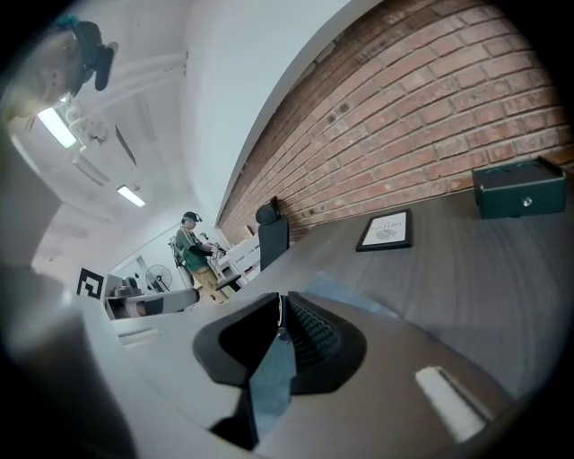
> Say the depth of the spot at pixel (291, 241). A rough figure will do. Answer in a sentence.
The estimated depth of the spot at pixel (291, 241) from the camera is 1213 mm.
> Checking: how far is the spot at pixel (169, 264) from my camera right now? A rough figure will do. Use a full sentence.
The distance from the camera to the spot at pixel (169, 264) comes out to 3067 mm.
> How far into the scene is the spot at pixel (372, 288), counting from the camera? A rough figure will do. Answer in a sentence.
The camera depth at the spot at pixel (372, 288) is 234 mm.
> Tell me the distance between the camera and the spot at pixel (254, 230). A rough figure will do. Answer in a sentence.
The estimated depth of the spot at pixel (254, 230) from the camera is 1773 mm.
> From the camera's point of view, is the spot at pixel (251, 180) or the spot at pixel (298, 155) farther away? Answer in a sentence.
Of the spot at pixel (298, 155) and the spot at pixel (251, 180), the one sitting further away is the spot at pixel (251, 180).
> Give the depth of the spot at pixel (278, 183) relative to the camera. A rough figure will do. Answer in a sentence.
Seen from the camera, the spot at pixel (278, 183) lies at a depth of 921 mm.
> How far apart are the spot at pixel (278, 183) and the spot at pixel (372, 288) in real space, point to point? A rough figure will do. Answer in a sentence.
The segment joining the spot at pixel (278, 183) and the spot at pixel (372, 288) has a length of 843 mm.
